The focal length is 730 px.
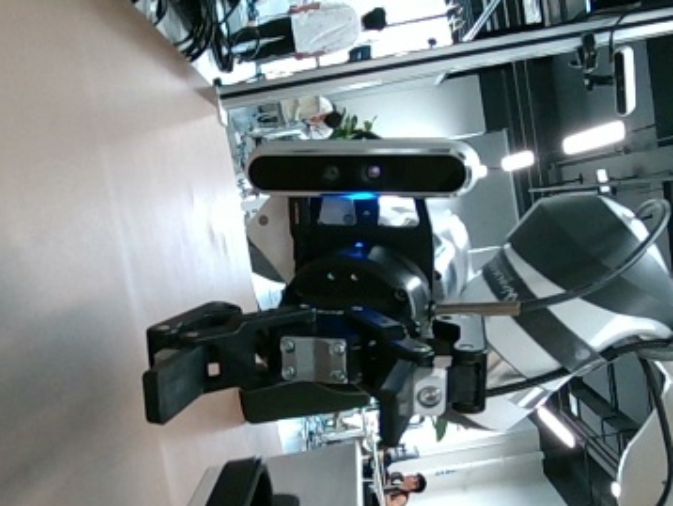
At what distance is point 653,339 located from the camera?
53.0cm

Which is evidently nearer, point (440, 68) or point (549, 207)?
point (549, 207)

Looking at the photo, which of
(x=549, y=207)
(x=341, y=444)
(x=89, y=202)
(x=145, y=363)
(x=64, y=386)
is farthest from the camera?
(x=145, y=363)

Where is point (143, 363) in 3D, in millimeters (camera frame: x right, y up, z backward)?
(-177, -102, -659)

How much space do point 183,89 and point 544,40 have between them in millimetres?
692

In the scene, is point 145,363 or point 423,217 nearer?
point 423,217

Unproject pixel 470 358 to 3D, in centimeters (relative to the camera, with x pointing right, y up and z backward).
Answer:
(7.1, -5.6, -38.7)

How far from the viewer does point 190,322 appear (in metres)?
0.371

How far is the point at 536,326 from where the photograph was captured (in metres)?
0.502

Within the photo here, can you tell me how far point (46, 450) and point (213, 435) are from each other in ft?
1.480

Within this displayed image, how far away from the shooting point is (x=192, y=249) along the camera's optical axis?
0.957 metres

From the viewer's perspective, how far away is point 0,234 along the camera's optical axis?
1.436ft

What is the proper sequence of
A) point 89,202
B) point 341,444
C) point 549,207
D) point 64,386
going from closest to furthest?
1. point 341,444
2. point 64,386
3. point 549,207
4. point 89,202

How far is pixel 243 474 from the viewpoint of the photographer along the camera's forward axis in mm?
252

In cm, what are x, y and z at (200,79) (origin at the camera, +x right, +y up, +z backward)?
(-23.1, 29.0, -125.4)

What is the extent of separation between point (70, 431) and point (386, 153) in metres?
0.289

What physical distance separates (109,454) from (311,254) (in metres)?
0.264

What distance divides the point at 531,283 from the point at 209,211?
715 mm

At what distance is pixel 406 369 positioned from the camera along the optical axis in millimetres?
360

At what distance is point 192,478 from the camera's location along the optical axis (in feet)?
2.472

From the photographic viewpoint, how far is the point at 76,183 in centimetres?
57.8

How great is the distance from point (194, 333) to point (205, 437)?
519 millimetres

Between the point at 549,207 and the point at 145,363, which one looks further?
the point at 145,363
